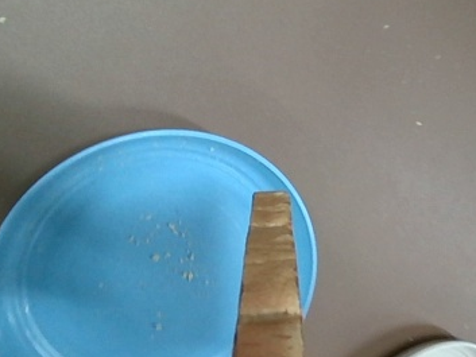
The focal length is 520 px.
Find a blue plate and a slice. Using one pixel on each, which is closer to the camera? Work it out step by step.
Blue plate: at (108, 290), depth ≈ 31.0 cm
Slice: at (270, 303), depth ≈ 14.8 cm
Compare the depths: 14.8 < 31.0
Closer: slice
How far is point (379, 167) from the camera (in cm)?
38.3
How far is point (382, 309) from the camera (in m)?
0.436
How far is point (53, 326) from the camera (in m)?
0.301
